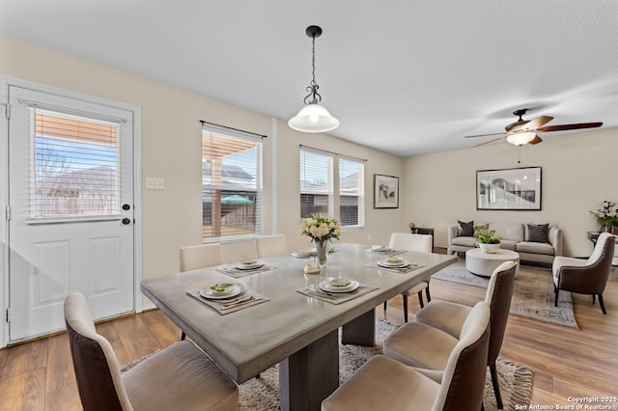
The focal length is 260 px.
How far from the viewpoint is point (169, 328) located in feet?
8.11

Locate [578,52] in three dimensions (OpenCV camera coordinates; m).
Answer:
(2.32, -1.32, 2.27)

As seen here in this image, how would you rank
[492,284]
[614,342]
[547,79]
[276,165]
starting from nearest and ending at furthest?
[492,284] → [614,342] → [547,79] → [276,165]

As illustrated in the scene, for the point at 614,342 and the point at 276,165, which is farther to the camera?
the point at 276,165

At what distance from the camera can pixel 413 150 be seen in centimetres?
632

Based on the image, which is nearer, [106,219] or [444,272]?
[106,219]

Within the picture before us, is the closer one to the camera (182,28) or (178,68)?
(182,28)

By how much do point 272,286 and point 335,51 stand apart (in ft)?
6.65

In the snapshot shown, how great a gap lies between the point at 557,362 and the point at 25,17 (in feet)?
15.2

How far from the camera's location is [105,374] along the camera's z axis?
71 cm

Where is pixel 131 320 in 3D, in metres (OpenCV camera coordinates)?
(-1.76, 1.14, 2.62)

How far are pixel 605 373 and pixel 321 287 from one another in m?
2.12

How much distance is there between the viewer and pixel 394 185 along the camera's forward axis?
22.1ft

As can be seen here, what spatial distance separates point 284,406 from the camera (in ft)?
4.46

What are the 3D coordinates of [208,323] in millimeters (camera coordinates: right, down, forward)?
(-389, 456, 1019)

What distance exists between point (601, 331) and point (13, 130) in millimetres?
5326

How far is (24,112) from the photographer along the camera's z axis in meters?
2.21

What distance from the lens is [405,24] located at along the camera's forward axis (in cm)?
197

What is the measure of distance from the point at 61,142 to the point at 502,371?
4.01 metres

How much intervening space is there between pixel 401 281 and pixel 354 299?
0.42m

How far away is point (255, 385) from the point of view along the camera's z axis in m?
1.73

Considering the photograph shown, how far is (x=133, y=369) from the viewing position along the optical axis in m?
1.17

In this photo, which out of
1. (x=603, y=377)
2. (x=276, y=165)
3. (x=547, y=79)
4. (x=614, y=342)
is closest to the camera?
(x=603, y=377)
